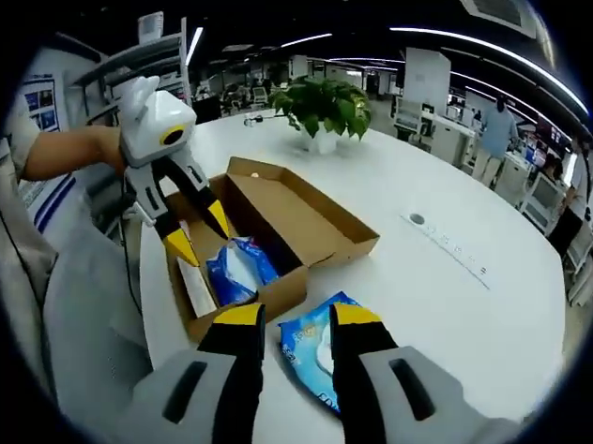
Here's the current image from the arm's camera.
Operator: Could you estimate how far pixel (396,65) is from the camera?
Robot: Estimated at 146.8 inches.
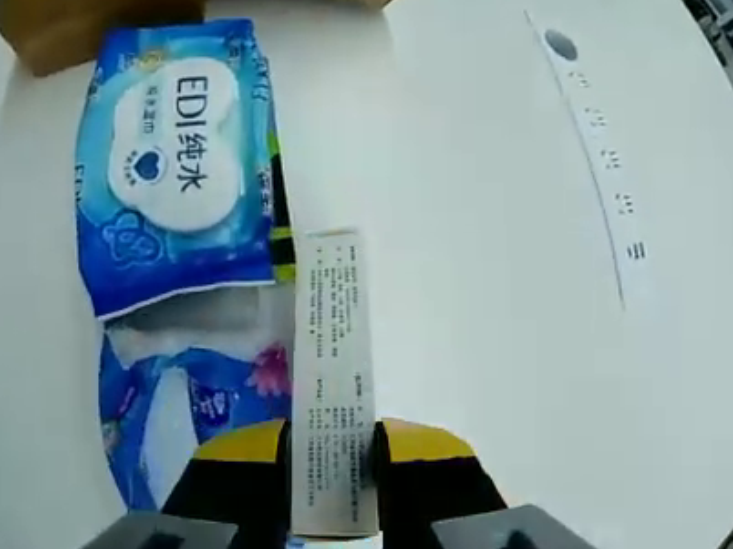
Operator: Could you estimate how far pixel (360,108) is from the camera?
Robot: Estimated at 9.5 inches.
